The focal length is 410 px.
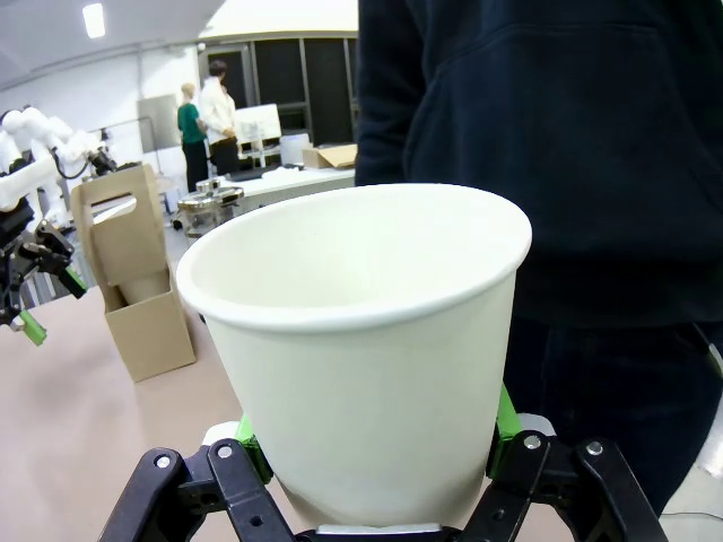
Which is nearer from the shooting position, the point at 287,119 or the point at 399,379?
the point at 399,379

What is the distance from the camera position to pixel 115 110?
4905 mm

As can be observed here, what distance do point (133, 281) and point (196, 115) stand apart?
4.282 meters

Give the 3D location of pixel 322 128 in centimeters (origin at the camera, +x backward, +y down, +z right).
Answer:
(-672.4, -261.6, -67.4)

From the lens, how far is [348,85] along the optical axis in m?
6.727

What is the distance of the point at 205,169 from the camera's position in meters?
4.305

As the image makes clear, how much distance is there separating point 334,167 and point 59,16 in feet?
12.857

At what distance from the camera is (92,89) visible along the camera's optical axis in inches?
180.28

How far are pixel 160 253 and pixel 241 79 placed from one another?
20.621ft

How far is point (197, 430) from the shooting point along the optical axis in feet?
1.115

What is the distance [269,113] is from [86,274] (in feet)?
12.001

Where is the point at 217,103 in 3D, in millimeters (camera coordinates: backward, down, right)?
(-3632, -1748, -1423)

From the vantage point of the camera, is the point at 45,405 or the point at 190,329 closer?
the point at 45,405

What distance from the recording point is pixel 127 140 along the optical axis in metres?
5.148

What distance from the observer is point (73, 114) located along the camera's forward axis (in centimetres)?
453.4

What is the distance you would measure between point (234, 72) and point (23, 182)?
252.06 inches

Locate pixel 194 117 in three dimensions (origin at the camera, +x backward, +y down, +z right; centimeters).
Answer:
(-404.5, -179.4, -184.1)

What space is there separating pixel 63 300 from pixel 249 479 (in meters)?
0.798

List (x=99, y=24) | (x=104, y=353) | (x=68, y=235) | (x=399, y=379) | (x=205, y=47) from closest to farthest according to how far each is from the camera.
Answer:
(x=399, y=379)
(x=104, y=353)
(x=68, y=235)
(x=99, y=24)
(x=205, y=47)

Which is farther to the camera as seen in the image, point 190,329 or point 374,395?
point 190,329

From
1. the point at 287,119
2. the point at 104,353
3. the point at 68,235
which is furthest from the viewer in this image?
the point at 287,119

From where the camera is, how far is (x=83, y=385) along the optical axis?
0.407 metres

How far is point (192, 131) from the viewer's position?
4096 mm
